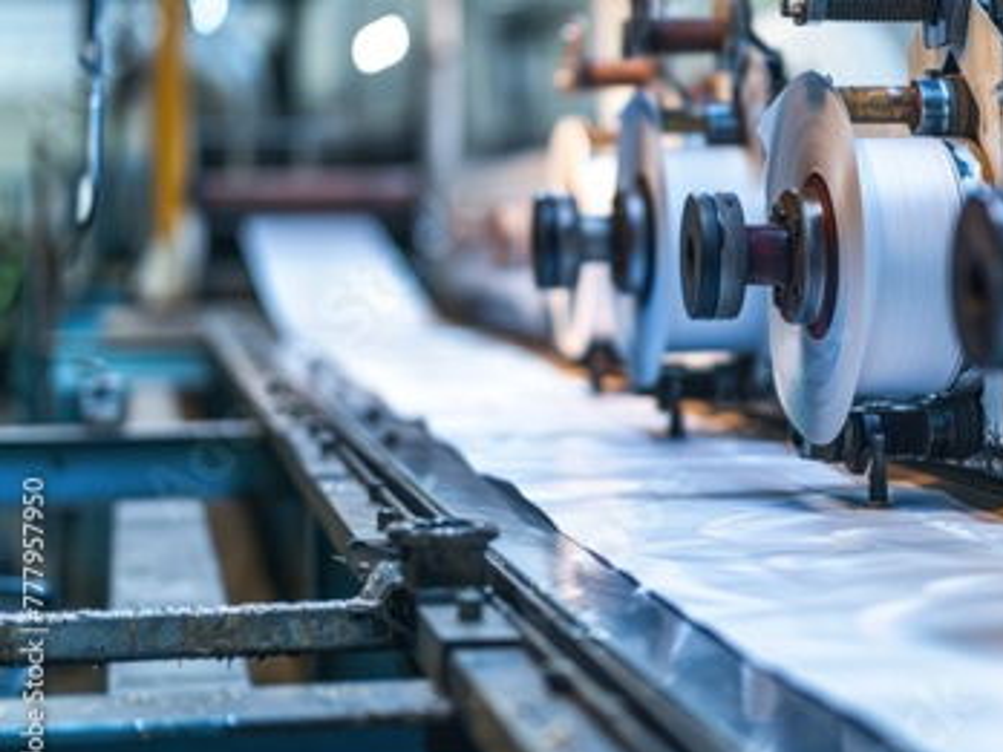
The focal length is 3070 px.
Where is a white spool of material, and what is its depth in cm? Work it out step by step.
Pixel: (868, 260)
Edges: (822, 76), (874, 399)
Apparent span = √((874 - 822)² + (399 - 76)²) = 327 px
Real span ≈ 37.0 cm
Distance = focal length · real span / apparent span = 3070 · 37.0 / 327 = 347.4 cm
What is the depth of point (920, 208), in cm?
344.1
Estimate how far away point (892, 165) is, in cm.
346.0
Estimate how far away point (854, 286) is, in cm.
346.4
